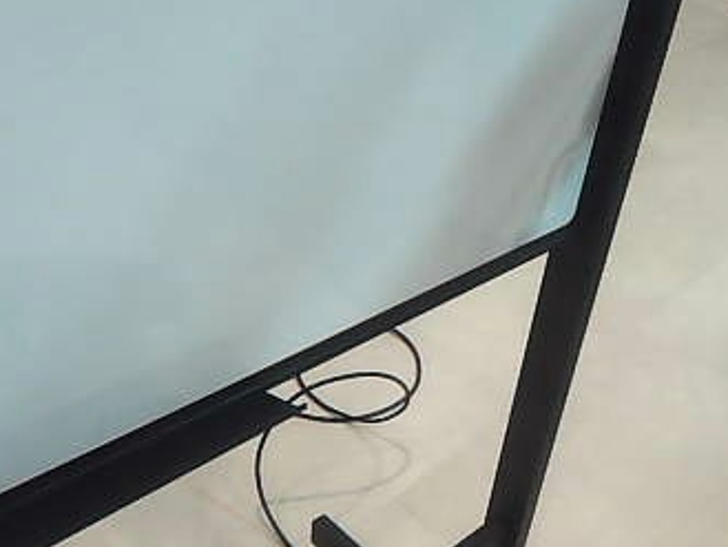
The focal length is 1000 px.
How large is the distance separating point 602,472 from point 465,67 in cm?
102.6

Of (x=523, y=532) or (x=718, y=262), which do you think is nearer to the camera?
(x=523, y=532)

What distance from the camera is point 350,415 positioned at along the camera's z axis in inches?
59.57

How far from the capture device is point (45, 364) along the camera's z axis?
449 millimetres

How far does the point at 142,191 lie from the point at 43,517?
159mm

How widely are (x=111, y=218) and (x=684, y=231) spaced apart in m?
1.76

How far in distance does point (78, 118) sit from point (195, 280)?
0.11 m

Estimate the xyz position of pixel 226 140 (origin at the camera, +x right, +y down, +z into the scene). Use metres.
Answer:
(-0.061, -0.059, 0.460)

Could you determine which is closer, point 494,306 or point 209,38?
point 209,38

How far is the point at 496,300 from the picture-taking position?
5.863ft

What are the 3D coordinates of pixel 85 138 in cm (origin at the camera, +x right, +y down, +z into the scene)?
(-10.9, -5.2, 41.1)

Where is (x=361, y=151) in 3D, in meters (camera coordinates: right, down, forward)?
(-0.001, -0.062, 0.525)

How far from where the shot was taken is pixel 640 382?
162.4 centimetres

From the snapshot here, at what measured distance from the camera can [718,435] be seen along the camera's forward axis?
1.53 meters

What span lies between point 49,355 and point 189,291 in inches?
2.85

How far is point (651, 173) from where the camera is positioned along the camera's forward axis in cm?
221.3

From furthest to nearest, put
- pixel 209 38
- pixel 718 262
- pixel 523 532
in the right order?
pixel 718 262
pixel 523 532
pixel 209 38

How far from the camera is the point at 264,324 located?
53.9cm

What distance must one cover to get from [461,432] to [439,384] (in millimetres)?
114

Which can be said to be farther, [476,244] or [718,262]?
[718,262]

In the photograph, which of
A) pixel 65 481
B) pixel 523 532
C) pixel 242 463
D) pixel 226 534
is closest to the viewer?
pixel 65 481

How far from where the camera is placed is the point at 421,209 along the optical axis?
58.6cm

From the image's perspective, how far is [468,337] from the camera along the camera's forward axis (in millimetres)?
1690
